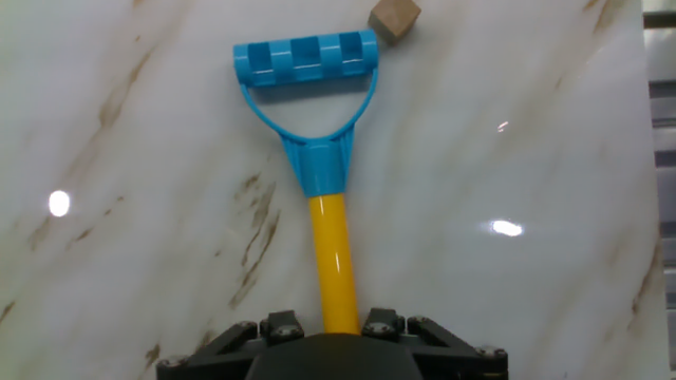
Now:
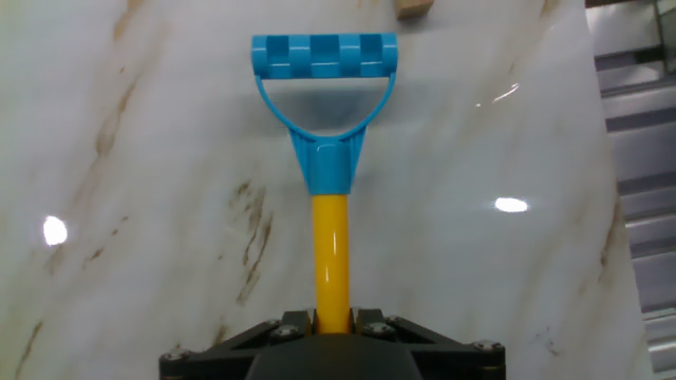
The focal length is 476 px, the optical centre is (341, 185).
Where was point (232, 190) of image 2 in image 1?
[239, 182]
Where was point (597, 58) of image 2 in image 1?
[652, 84]
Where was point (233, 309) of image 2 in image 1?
[224, 312]
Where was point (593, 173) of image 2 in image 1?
[634, 210]
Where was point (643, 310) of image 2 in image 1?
[671, 368]
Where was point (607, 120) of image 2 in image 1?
[657, 154]
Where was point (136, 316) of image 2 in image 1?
[119, 306]
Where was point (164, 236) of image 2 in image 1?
[159, 224]
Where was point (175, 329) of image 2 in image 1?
[159, 326]
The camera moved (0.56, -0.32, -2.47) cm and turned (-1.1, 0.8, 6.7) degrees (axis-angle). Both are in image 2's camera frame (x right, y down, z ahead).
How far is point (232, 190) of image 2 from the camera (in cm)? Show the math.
In image 1: (239, 182)
Lens distortion: small
With the camera's turn undone = (239, 182) rotated by (1.1, -0.8, -6.7) degrees = (232, 185)
Disparity in y = 185 - 190 = -5 px, too small to triangulate
Estimated depth ≈ 29.0 cm
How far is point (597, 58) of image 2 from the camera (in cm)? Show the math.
In image 1: (652, 84)
Lens distortion: small
With the camera's turn undone = (652, 84) rotated by (1.1, -0.8, -6.7) degrees = (630, 40)
Disparity in x = 630 - 597 = 33 px
Pixels from centre = 630 - 341 = 289 px
Depth = (focal length · move right - pixels from centre · move ahead) / disparity = (476 · 0.56 - 289 · (-2.47)) / 33 = (266.56 - (-713.83)) / 33 = 980.39 / 33 = 29.7 cm
